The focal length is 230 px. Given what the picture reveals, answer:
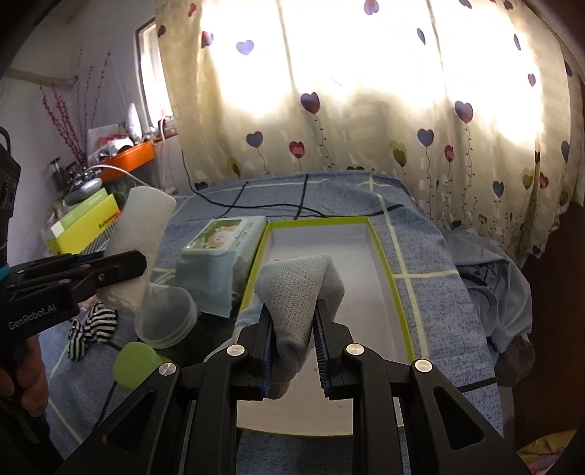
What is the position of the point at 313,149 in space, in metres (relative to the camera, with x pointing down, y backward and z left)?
(-0.277, -0.585, -0.060)

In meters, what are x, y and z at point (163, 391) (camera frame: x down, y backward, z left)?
(0.044, -0.051, 0.040)

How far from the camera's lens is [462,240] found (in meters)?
0.526

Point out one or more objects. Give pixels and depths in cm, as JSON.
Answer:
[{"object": "grey sock", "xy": [296, 292], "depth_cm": 10.4}, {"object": "white sock", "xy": [140, 234], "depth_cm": 14.2}]

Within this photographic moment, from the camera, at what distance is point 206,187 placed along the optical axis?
2.202 ft

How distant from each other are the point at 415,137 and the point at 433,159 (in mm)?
76

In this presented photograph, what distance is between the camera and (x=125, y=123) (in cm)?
59.6

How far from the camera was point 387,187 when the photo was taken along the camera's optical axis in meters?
0.455

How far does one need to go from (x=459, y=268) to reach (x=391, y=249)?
37.2 cm

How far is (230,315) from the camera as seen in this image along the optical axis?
21.5cm

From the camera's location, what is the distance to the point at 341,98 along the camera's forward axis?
46.2 cm

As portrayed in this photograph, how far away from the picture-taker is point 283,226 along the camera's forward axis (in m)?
0.343

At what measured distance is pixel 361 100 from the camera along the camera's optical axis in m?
0.455

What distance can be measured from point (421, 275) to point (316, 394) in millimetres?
194

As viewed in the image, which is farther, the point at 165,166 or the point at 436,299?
the point at 165,166

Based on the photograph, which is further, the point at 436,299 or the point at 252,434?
the point at 436,299

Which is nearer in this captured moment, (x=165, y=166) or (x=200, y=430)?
(x=200, y=430)

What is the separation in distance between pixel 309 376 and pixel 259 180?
51.7cm
